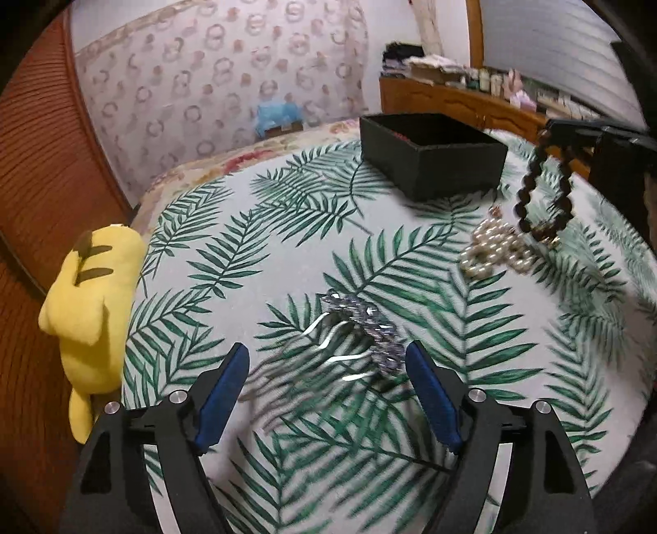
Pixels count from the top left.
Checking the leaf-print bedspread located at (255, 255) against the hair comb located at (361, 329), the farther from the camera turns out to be the leaf-print bedspread.
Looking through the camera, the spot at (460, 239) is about 18.7 cm away.
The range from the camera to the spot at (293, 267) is 18.7 cm.
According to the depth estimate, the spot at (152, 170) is 155.6 cm from the camera.
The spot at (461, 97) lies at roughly 112.9 cm from the camera.
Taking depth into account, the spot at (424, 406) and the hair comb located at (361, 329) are 6.7 cm apart.
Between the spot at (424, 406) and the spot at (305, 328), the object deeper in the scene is the spot at (305, 328).
